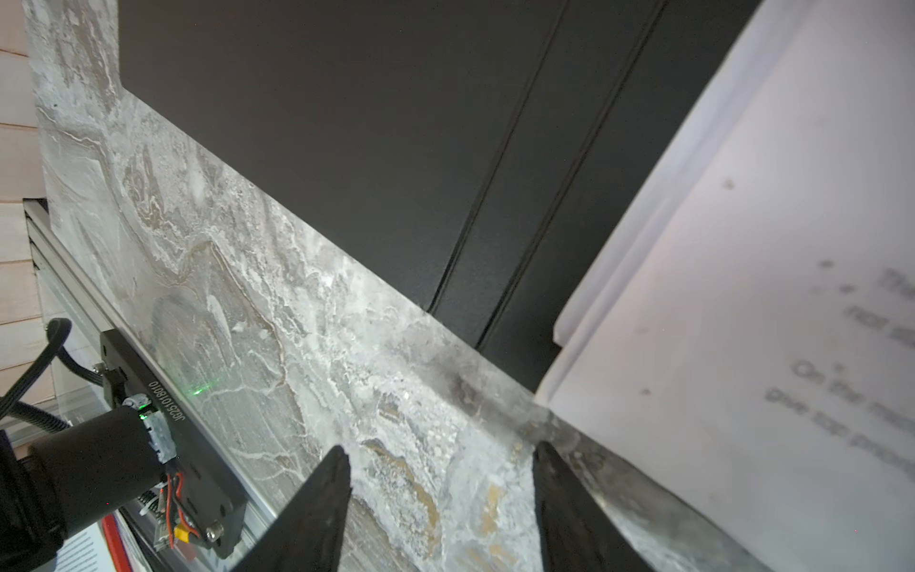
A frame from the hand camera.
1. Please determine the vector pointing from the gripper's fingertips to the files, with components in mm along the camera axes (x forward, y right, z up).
(-24, 69, 37)
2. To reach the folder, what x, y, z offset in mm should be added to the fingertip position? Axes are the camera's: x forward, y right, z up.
(11, -13, 91)
